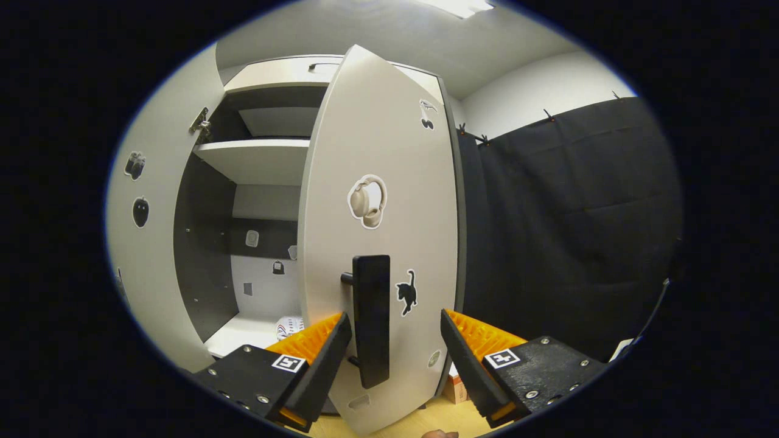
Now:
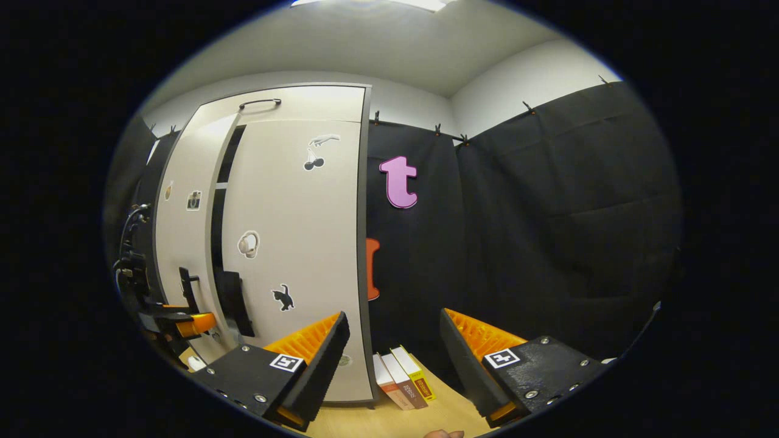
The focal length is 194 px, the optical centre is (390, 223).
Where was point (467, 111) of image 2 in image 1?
[483, 113]
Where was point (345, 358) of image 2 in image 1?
[445, 354]
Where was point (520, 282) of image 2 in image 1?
[541, 274]
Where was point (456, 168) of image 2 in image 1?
[480, 166]
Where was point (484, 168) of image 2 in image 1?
[504, 167]
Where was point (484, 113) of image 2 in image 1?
[500, 116]
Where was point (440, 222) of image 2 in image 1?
[469, 215]
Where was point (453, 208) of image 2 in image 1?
[479, 203]
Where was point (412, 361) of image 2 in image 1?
hidden
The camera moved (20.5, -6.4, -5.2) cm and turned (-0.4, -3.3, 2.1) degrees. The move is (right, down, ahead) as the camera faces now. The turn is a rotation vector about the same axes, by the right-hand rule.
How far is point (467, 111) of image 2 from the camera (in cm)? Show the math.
In image 1: (483, 113)
Lens distortion: too large to triangulate
Depth ~ 175.2 cm
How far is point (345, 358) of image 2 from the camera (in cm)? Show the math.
In image 1: (445, 354)
Lens distortion: too large to triangulate
Depth ~ 29.7 cm
